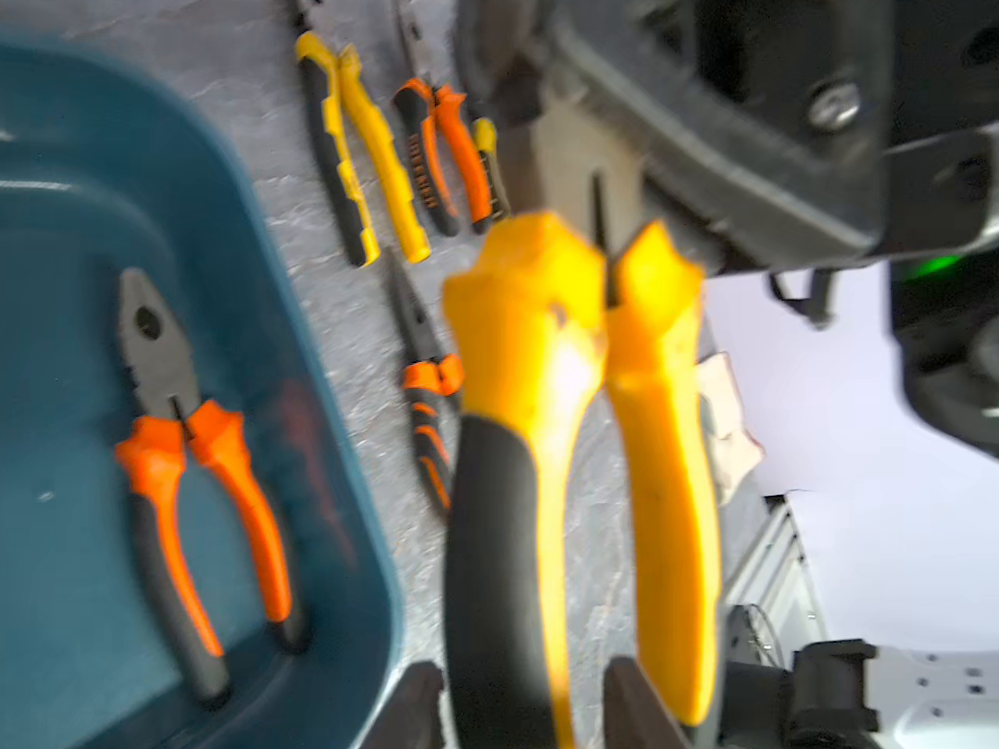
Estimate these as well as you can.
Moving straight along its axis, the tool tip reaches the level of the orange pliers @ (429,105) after 327mm.
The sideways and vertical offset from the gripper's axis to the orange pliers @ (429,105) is 54mm left and 88mm up.
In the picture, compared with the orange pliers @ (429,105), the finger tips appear lower.
